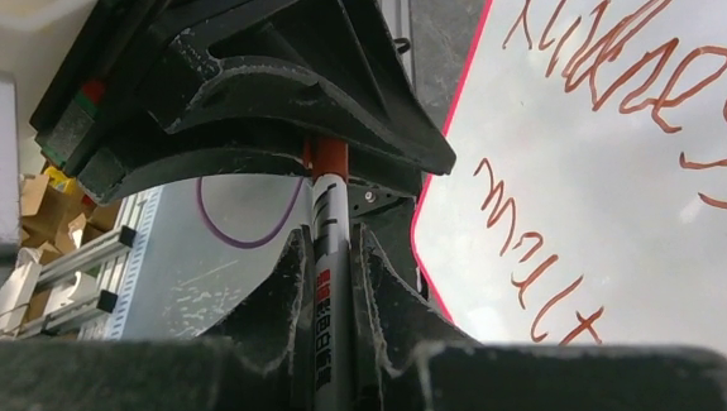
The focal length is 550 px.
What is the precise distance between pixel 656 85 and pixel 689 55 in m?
0.019

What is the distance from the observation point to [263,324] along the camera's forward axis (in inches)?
3.19

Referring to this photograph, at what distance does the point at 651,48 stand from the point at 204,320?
0.548 m

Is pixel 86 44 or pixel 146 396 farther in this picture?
pixel 86 44

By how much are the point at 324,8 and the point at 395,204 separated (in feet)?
1.239

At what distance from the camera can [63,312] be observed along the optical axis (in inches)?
32.76

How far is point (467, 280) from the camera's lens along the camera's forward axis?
39.1 centimetres

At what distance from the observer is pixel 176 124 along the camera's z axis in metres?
0.118

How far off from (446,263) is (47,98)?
0.330 meters

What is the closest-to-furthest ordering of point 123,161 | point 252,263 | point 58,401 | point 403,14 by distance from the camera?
point 58,401 → point 123,161 → point 252,263 → point 403,14

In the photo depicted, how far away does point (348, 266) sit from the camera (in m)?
0.110

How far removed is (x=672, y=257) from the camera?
0.777 feet

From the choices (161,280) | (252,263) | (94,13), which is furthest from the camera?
(161,280)

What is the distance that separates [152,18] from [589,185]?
23.0 centimetres

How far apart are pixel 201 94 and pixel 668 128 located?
0.204m

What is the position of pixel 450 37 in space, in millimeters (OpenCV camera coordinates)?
(98, -190, 612)

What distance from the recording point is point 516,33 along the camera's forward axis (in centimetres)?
32.5

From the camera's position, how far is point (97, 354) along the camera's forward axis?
34 mm

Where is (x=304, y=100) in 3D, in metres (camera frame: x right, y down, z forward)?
(-0.016, -0.028, 0.145)

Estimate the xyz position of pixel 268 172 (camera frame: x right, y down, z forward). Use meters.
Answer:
(-0.032, -0.011, 0.180)

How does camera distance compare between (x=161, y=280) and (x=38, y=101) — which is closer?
(x=38, y=101)

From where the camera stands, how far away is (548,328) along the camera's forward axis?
31.4 cm
